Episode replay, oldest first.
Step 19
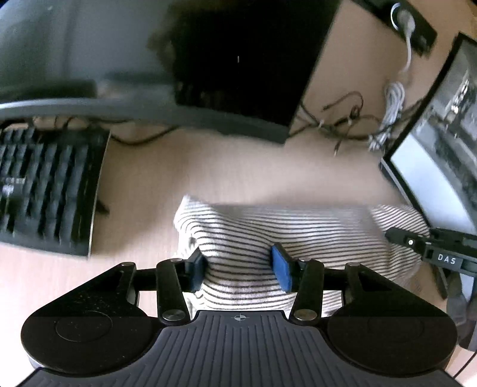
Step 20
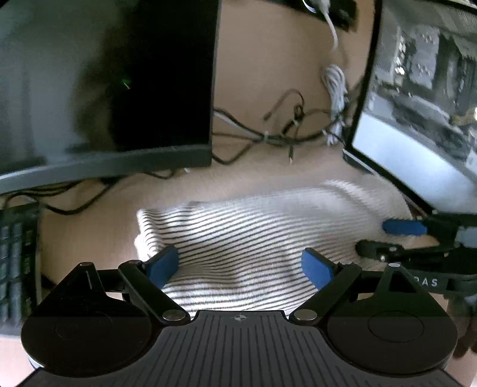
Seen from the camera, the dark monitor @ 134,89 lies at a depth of 13.2 centimeters.
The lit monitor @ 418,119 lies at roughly 29.3 centimeters from the camera.
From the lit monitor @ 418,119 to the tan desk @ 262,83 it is 30.3 centimeters.
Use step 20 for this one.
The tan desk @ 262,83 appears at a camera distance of 36.0 centimeters.
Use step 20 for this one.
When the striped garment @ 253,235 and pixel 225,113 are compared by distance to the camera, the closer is the striped garment @ 253,235.
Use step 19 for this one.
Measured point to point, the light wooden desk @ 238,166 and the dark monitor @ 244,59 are 16.7 centimeters apart.
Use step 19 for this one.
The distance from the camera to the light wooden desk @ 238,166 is 30.1 centimeters.
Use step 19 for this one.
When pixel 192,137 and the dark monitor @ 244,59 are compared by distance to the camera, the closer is the dark monitor @ 244,59.
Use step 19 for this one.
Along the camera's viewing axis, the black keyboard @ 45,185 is 14.8 centimeters out.
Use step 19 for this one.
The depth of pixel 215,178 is 27.6 centimeters.
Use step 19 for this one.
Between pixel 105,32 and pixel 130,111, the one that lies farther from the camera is pixel 130,111.
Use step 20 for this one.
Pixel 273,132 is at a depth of 41.5 centimeters.
